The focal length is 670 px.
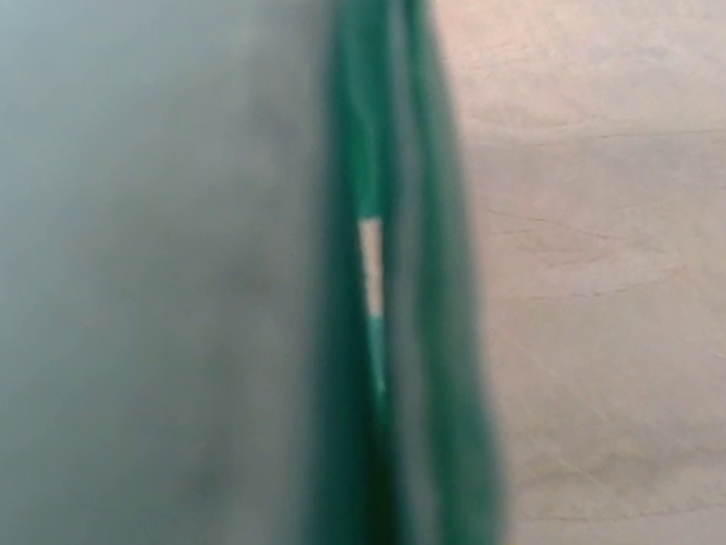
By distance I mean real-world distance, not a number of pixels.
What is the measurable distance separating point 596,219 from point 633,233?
0.01 meters

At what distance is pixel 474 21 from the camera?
0.32 m

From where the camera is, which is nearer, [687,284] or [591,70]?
[687,284]

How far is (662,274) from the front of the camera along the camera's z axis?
0.746 feet

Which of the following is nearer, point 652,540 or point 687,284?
point 652,540

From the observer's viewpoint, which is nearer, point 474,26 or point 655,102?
point 655,102

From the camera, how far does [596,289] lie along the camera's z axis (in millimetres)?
230

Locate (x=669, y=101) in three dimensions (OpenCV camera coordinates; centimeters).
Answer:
(12.2, -6.8, 26.5)

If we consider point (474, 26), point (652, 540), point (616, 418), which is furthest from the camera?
point (474, 26)

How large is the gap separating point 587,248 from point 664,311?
35 millimetres

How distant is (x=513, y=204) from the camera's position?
0.26 metres

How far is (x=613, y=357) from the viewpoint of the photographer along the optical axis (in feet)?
0.71

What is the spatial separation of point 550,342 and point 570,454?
0.127 feet

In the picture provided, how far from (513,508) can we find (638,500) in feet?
0.12

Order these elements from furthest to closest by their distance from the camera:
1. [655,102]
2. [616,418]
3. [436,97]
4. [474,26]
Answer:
[474,26] → [436,97] → [655,102] → [616,418]

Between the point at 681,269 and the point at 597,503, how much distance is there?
0.09m

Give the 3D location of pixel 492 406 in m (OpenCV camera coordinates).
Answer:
(0.042, 0.044, 0.215)

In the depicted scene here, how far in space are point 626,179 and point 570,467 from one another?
11.3 cm

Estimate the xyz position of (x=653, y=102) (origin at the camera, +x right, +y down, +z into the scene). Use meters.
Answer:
(0.116, -0.068, 0.267)

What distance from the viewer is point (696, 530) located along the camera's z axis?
0.18m

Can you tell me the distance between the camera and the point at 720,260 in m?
0.23

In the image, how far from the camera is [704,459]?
193 mm

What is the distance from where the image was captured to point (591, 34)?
29.3 cm
